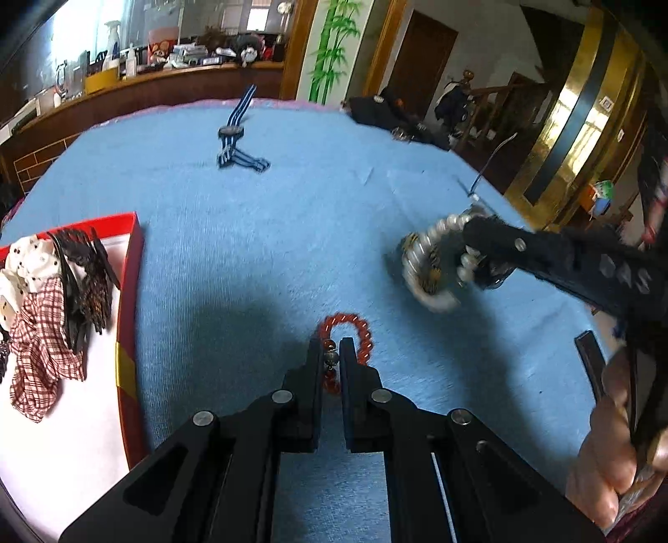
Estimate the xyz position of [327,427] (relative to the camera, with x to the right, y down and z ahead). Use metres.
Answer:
(-0.002, 0.085, 0.131)

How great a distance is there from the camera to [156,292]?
15.6 cm

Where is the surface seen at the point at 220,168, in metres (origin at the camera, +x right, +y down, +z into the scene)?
(-0.133, -0.132, 0.266)

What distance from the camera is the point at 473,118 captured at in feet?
7.660

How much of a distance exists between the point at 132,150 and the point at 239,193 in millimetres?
234

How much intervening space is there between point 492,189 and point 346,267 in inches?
17.48

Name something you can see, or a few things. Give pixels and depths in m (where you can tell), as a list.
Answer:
- blue-cloth worktop [251, 251]: 0.199 m
- red round-bead bracelet [355, 334]

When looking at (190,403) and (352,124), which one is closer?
(190,403)

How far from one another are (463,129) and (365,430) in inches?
133.04

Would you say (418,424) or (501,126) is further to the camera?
(501,126)

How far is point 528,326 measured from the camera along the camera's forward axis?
8.58 inches

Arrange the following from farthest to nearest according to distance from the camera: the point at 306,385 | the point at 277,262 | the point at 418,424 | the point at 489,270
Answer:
1. the point at 489,270
2. the point at 277,262
3. the point at 306,385
4. the point at 418,424

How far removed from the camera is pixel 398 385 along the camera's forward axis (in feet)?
0.512

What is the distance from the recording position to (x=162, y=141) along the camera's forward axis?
0.948 ft

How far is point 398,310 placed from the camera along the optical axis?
0.638ft

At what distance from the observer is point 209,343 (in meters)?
0.146

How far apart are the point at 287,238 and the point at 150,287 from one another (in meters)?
0.121

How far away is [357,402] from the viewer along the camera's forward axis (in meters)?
0.080
